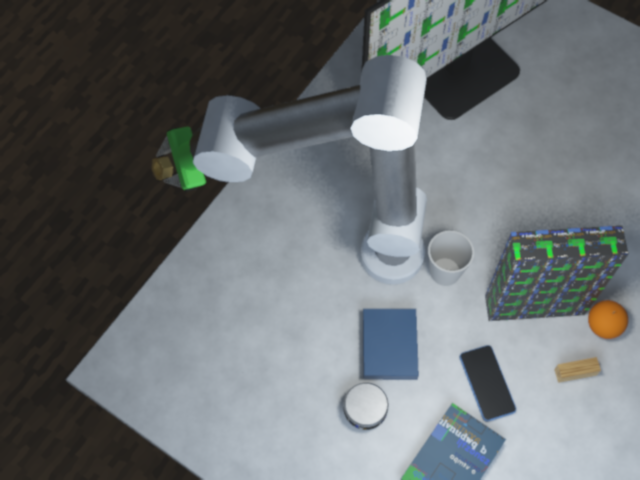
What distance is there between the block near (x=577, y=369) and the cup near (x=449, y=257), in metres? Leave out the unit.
0.33
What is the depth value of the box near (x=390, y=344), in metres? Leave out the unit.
1.82
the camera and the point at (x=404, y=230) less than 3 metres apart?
yep
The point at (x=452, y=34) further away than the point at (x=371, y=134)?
yep
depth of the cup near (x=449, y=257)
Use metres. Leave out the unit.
1.91
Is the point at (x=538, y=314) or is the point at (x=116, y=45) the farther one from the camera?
point at (x=116, y=45)
